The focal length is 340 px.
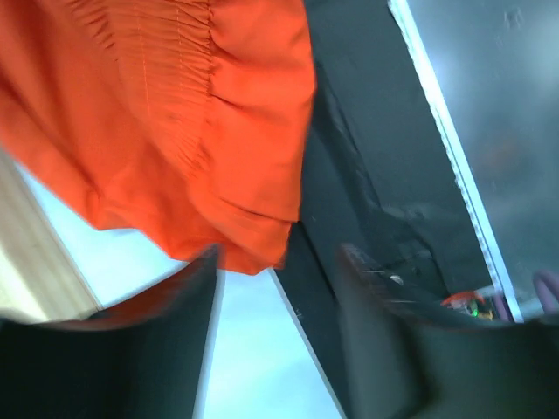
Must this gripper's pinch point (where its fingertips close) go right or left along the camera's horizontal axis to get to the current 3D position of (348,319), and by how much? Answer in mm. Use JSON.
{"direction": "right", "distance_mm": 27}

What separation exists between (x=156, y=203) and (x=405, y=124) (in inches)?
7.19

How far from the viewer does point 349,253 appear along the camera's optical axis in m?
0.132

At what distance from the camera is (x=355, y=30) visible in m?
0.234

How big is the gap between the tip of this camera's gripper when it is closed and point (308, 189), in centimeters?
11.7

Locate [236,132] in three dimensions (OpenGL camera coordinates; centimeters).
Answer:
(-2.6, 4.5, -19.2)

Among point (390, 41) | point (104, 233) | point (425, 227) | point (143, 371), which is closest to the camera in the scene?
point (143, 371)

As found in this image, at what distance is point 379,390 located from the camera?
0.088m

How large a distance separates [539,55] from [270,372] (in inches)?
12.38

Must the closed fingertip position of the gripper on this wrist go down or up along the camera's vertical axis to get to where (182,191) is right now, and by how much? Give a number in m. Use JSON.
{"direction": "up", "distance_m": 0.032}

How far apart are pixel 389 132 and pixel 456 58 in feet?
0.216

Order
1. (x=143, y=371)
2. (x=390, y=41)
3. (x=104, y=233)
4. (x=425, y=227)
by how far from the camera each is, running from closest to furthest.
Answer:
(x=143, y=371)
(x=390, y=41)
(x=425, y=227)
(x=104, y=233)

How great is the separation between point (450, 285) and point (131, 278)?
0.259 m

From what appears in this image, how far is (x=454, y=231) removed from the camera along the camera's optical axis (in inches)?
10.09

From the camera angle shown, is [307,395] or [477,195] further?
[307,395]

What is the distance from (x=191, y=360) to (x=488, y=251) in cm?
24.0

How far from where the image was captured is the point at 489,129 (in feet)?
0.788

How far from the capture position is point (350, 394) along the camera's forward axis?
0.974 ft

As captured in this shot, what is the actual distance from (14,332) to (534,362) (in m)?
0.061

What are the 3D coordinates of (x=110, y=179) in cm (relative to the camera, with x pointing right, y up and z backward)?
(-11.5, 2.2, -22.6)

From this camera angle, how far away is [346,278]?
0.132 meters

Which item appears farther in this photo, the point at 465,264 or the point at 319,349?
the point at 319,349

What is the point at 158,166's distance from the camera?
228 millimetres

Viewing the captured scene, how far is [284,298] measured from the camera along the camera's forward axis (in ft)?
0.925

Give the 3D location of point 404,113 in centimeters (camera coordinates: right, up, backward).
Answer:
(8.7, 7.1, -24.2)

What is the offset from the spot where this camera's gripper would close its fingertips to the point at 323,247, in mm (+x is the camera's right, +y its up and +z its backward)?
(34, -10, -119)

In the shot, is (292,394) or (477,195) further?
(292,394)
